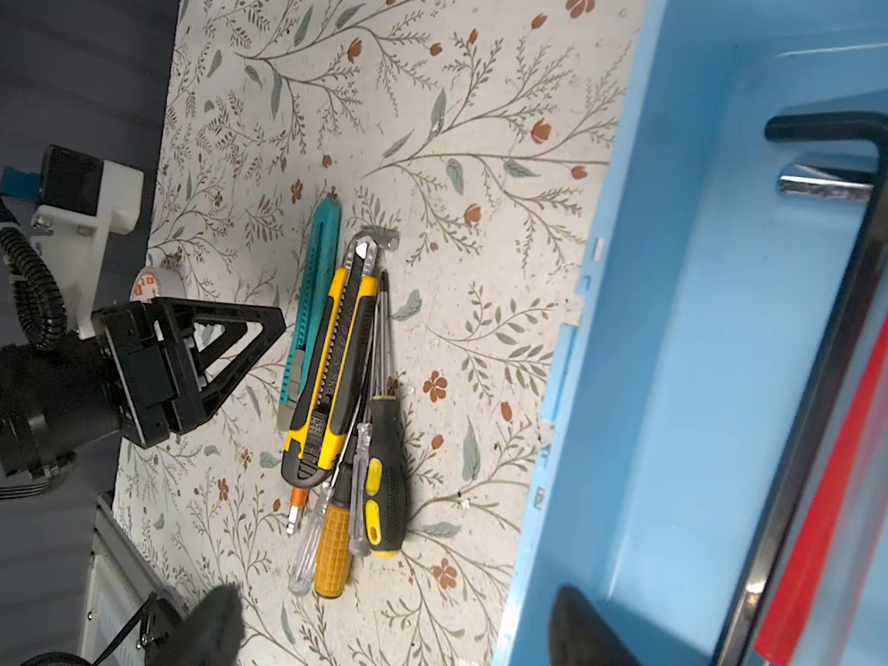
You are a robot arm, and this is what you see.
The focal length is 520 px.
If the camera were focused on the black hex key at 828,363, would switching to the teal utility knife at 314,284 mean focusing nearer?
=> no
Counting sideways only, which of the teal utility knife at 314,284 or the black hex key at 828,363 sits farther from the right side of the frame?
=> the teal utility knife
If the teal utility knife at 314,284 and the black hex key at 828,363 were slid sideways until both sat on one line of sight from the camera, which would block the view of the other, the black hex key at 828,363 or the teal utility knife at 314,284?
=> the black hex key
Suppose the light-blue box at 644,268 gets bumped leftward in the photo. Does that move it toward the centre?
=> yes
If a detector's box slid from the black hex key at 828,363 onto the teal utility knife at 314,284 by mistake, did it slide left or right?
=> left
